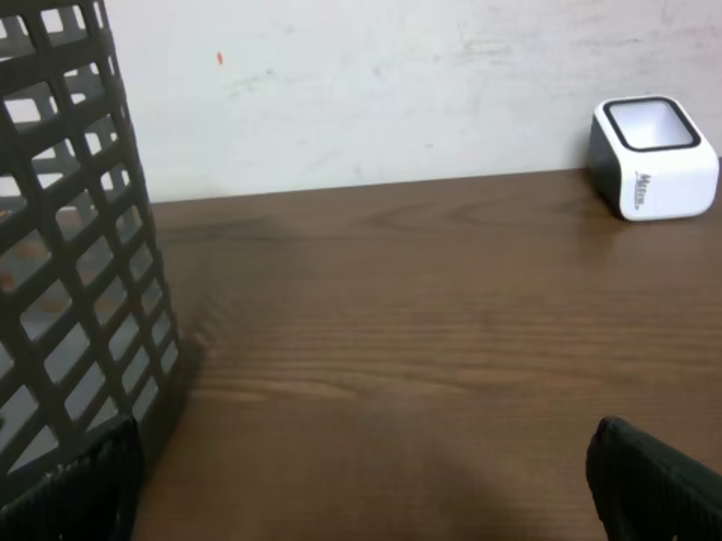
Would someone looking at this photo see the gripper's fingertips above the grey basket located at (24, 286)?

No

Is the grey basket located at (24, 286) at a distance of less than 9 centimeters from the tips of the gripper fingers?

No

